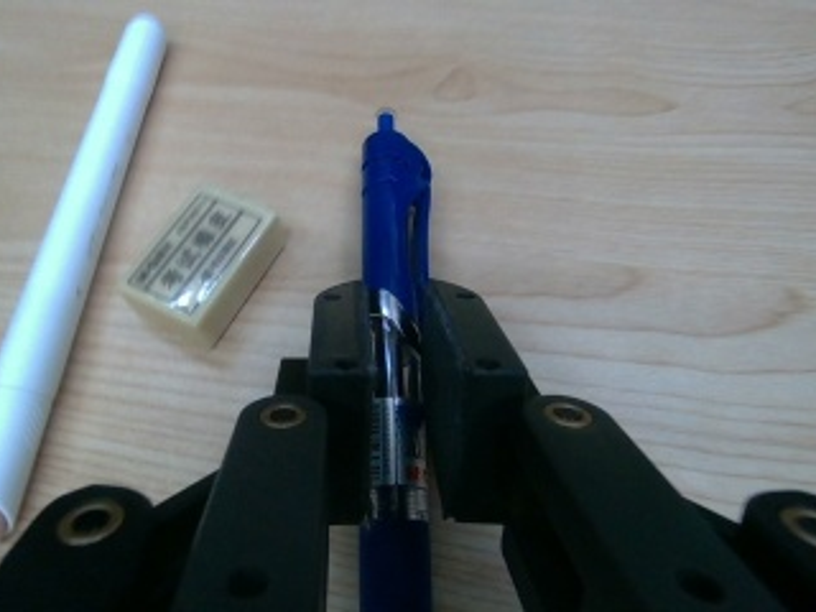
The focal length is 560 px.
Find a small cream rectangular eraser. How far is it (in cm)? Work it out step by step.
Pixel: (205, 266)
Endpoints: (163, 323), (248, 202)
Size in the image = sqrt((248 - 163)**2 + (323 - 202)**2) = 148 px
Real size ~ 3.3 cm
Depth = focal length * real size / size in the image = 560 * 3.3 / 148 = 12.5 cm
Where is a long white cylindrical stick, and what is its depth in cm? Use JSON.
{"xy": [62, 274], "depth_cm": 12.3}
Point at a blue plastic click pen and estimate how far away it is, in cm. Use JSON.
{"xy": [393, 240], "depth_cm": 10.8}
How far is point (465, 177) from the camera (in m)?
0.14
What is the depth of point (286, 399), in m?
0.08
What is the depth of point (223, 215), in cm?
12.5
